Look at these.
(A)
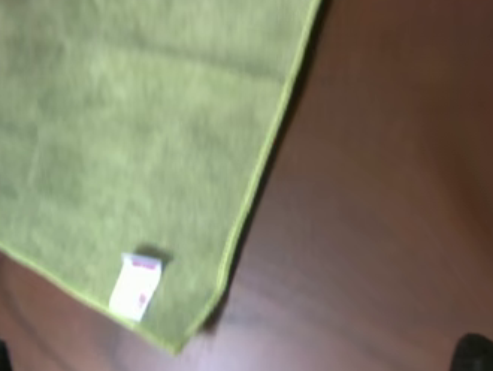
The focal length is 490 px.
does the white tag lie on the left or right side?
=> left
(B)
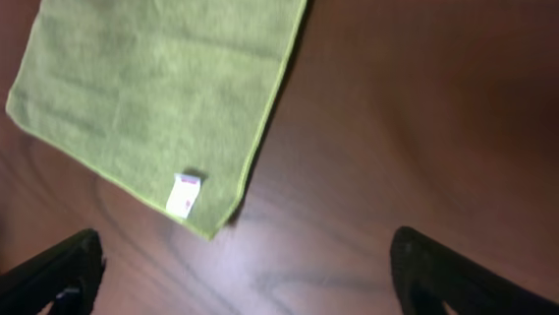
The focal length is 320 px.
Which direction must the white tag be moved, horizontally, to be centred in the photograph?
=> right
